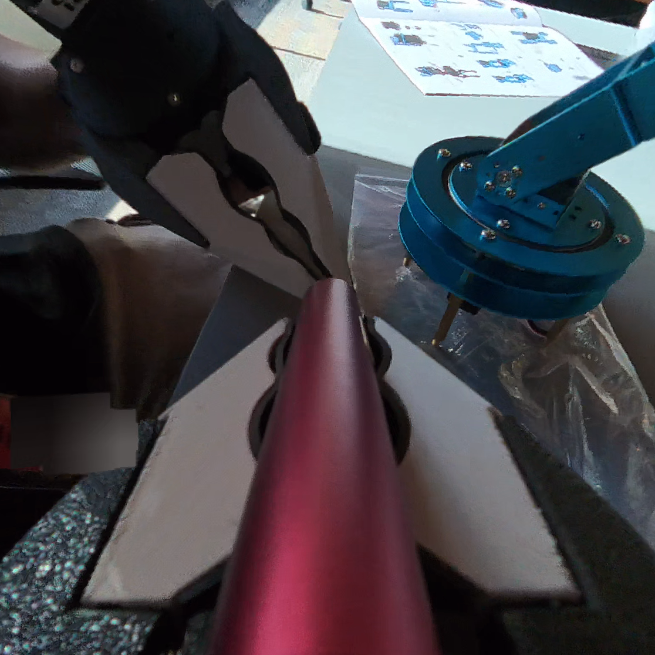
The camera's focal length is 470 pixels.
Comparing how far pixel (469, 488) and pixel (577, 448) are from the camera, the farther is pixel (577, 448).
Pixel (556, 302) lies at roughly 223 millimeters from the camera.
The distance from the camera to pixel (100, 134) comes out to 213 millimeters.
